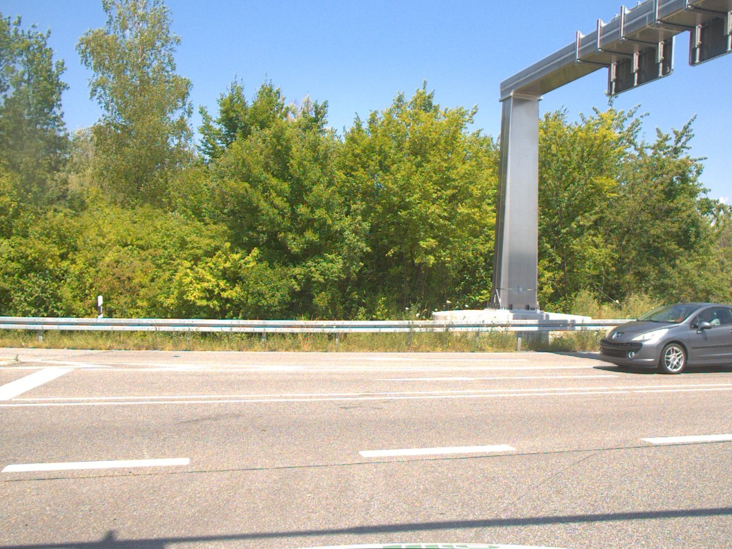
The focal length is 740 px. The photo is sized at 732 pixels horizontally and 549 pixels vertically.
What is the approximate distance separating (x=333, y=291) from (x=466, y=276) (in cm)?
979

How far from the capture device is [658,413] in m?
9.07

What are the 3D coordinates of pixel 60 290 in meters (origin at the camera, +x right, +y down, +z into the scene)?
(-8.97, 0.44, 22.20)

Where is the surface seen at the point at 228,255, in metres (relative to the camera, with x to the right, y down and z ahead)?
(-4.16, -0.55, 22.70)

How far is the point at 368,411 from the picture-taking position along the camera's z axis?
9123mm

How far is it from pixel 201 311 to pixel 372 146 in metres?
7.10

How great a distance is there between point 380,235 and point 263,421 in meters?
15.4

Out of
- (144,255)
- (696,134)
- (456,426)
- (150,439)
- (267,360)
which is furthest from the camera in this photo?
(696,134)

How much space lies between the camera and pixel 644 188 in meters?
28.8

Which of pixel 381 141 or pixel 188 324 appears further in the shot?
pixel 381 141

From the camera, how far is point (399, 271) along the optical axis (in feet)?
79.2

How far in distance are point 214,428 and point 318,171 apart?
1490 cm

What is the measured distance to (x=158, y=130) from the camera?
30.3 meters

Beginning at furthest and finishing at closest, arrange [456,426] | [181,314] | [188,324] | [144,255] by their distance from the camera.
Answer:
[144,255] → [181,314] → [188,324] → [456,426]

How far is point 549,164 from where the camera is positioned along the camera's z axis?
91.7ft

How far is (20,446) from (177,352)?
1219 centimetres

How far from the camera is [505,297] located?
23.2m

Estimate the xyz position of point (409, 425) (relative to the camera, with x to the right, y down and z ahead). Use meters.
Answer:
(0.48, 1.60, 8.19)

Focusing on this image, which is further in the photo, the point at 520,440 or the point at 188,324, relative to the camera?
the point at 188,324

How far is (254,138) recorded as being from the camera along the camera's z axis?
2327cm

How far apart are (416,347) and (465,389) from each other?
30.5 feet

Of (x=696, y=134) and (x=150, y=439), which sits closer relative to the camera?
(x=150, y=439)

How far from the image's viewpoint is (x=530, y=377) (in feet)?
43.7
